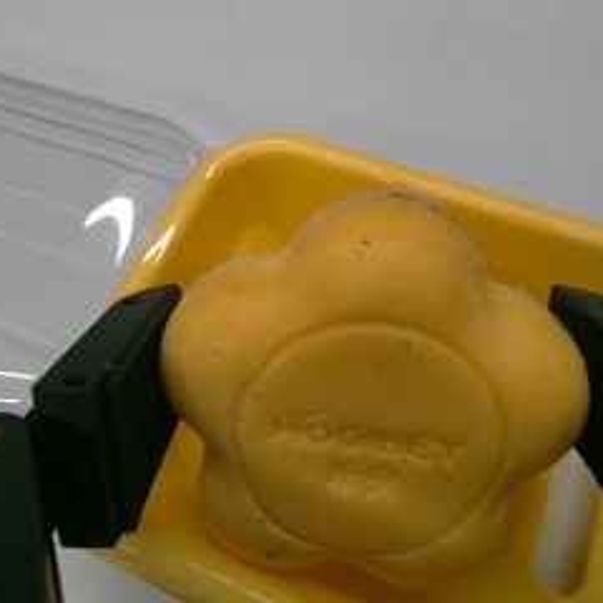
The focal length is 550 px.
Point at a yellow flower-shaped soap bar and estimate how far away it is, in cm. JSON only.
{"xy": [373, 375], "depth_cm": 6.5}
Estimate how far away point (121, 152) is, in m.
0.172
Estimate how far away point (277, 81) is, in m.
0.182
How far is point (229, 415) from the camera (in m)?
0.068
